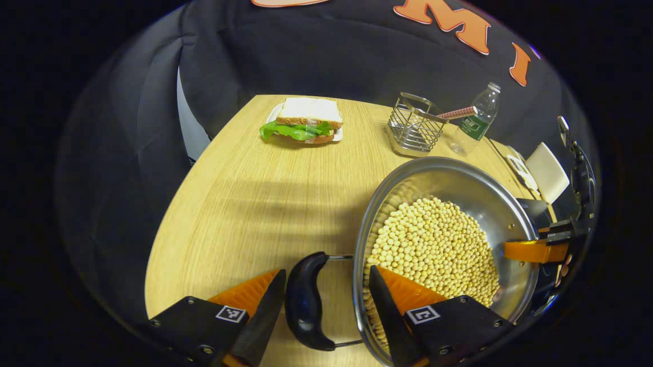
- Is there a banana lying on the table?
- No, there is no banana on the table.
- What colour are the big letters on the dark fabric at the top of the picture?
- The letters are orange.
- Judge whether the surface at column 349, row 90 lies more than 20 centimetres away from the camera. (yes/no)
- yes
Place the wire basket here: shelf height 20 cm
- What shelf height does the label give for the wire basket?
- 20 cm.
- Give the depth of the surface at column 287, row 207 relative to the camera. Answer in cm.
- 19.6 centimetres
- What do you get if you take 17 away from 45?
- Taking 17 away from 45 leaves 28.
- I'd like the distance from the camera to the pot at column 444, row 248. Answer in cm.
- 16.7 centimetres
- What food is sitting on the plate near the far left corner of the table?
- A sandwich.
- The pot at column 444, row 248 to the sandwich at column 304, row 123, how far, in cm?
- 26.7 centimetres
